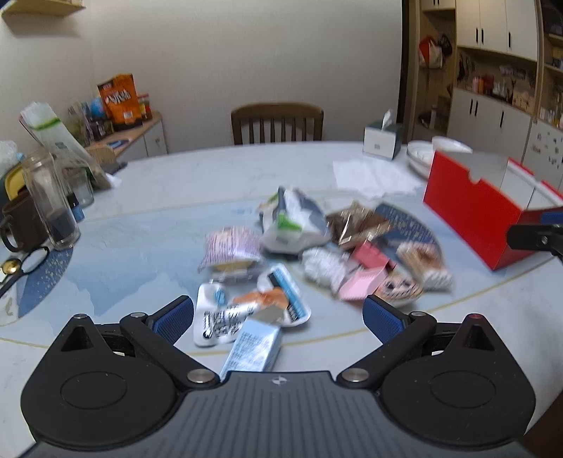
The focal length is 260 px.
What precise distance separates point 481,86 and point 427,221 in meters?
2.525

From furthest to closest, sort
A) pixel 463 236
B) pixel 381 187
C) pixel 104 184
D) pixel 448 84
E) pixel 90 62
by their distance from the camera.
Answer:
1. pixel 448 84
2. pixel 90 62
3. pixel 104 184
4. pixel 381 187
5. pixel 463 236

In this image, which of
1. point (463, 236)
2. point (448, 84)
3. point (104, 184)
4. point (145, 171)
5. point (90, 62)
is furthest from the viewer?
point (448, 84)

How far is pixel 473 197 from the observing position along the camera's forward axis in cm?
32.3

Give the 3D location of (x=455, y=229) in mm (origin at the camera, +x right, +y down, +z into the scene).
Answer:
(300, -10, 376)

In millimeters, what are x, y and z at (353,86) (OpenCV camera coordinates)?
(396, -790, 1202)

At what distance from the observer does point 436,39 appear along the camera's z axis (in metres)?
2.034

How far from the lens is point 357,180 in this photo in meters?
0.520

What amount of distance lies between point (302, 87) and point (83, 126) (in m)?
1.039

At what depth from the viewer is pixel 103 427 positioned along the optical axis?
3.4 cm

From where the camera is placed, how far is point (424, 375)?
54mm

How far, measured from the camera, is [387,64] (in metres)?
1.132

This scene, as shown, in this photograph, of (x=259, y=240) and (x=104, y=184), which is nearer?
(x=259, y=240)

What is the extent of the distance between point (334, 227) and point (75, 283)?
0.382 meters

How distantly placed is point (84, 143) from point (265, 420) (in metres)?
1.142

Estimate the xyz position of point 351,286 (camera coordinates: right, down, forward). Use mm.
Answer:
(81, 57, 284)

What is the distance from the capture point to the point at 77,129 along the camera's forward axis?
0.724m

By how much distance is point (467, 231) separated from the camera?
1.139 feet

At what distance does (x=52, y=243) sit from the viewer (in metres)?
0.348

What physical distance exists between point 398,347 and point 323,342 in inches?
7.18

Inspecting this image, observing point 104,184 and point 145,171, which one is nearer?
point 104,184

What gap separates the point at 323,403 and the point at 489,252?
39.6cm
